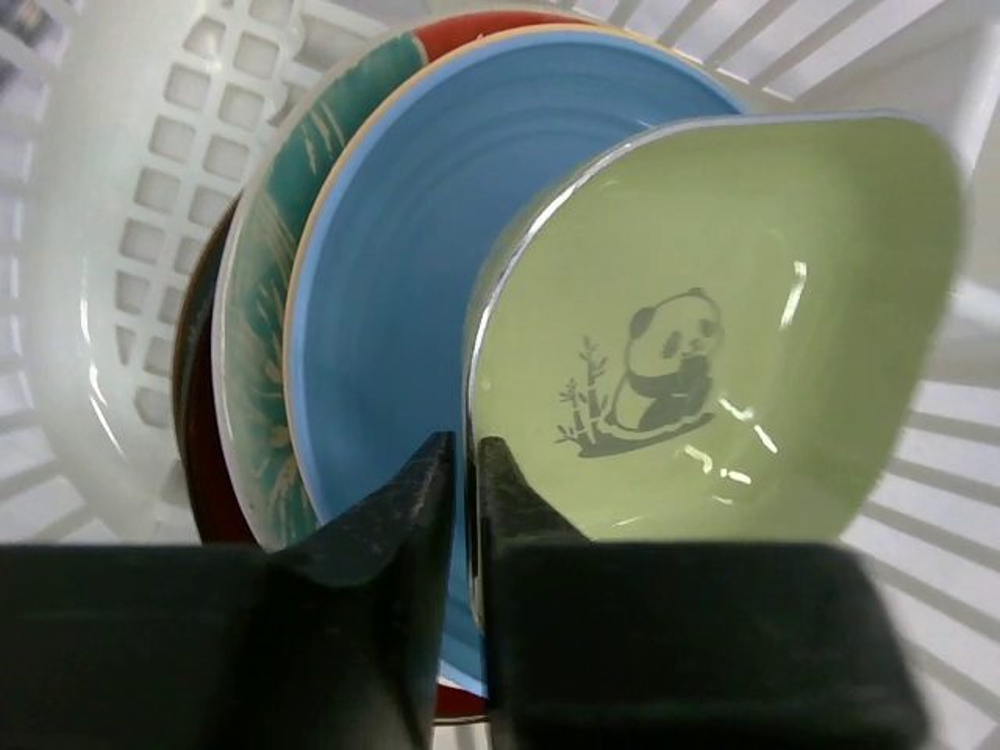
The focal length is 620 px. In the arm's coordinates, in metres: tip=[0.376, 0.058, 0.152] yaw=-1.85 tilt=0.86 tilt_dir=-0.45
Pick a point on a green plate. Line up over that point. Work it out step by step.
Green plate: at (703, 324)
Spot straight below the gripper: (466, 449)
Offset right in the image ≈ 0.073 m
Offset up in the image ≈ 0.032 m
Image right, in the arm's axes = (cos(yaw), sin(yaw)) = (cos(-1.85), sin(-1.85)) = (-0.276, -0.961)
Image up, in the arm's axes = (-sin(yaw), cos(yaw)) = (0.961, -0.276)
Move = offset right · image right + offset up · image up = 0.073 · (-0.276, -0.961) + 0.032 · (0.961, -0.276) = (0.011, -0.079) m
Target = tip + move = (0.376, 0.058) + (0.011, -0.079) = (0.387, -0.021) m
Length of the move = √(0.011² + (-0.079)²) = 0.080 m
Lined up before moving (within 0.02 m)? 0.080 ≥ 0.02, so no
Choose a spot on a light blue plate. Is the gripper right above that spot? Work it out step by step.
Light blue plate: at (491, 125)
Spot straight below the gripper: (466, 449)
Offset right in the image ≈ 0.011 m
Offset up in the image ≈ 0.088 m
Image right, in the arm's axes = (cos(yaw), sin(yaw)) = (cos(-1.85), sin(-1.85)) = (-0.276, -0.961)
Image up, in the arm's axes = (-sin(yaw), cos(yaw)) = (0.961, -0.276)
Move = offset right · image right + offset up · image up = 0.011 · (-0.276, -0.961) + 0.088 · (0.961, -0.276) = (0.082, -0.035) m
Target = tip + move = (0.376, 0.058) + (0.082, -0.035) = (0.458, 0.023) m
Length of the move = √(0.082² + (-0.035)²) = 0.089 m
Lined up (within 0.02 m)? 0.089 ≥ 0.02, so no
